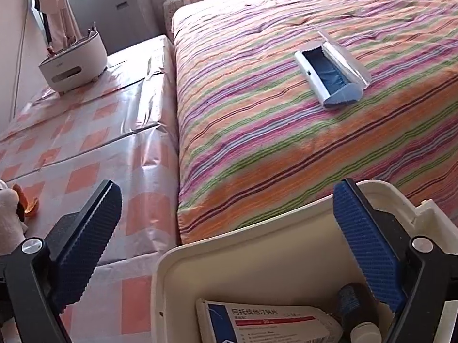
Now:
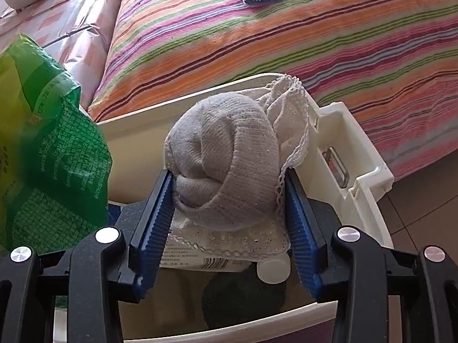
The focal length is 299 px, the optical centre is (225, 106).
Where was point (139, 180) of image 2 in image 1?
[247, 283]
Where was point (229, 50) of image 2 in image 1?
[319, 156]
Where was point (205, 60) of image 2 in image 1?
[298, 167]
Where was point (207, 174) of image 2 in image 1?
moved
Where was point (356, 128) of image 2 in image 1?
[446, 221]
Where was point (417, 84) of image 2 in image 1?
out of view
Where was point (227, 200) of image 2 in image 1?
moved
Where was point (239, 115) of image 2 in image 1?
moved
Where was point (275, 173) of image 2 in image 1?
moved
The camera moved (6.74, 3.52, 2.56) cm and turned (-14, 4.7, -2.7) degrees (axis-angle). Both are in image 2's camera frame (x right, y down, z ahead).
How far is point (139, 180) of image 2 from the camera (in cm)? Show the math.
Same point in image 1: (247, 283)
Lens distortion: too large to triangulate
Depth ≈ 24.8 cm
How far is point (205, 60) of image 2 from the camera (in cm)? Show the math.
Same point in image 1: (298, 167)
Lens distortion: small
Corrected for the turn = (298, 167) rotated by (14, -4.7, 2.7) degrees = (270, 95)
Parallax in x = 270 - 205 = 65 px
Pixels from centre = 270 - 225 = 45 px
Depth = (focal length * move right - pixels from centre * move ahead) / parallax = (299 * 6.74 - 45 * 2.56) / 65 = (2015.26 - 115.2) / 65 = 1900.06 / 65 = 29.2 cm
